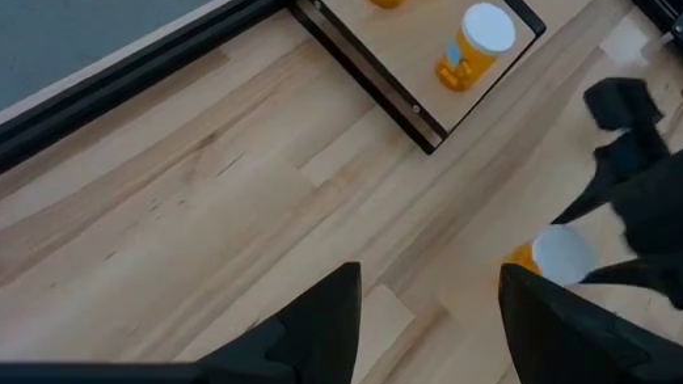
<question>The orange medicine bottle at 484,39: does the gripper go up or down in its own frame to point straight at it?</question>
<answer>Up.</answer>
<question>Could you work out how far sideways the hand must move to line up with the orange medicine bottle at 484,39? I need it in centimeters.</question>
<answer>Right: 5.5 centimeters.</answer>
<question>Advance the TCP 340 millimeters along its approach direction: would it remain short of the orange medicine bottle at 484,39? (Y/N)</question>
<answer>N.</answer>
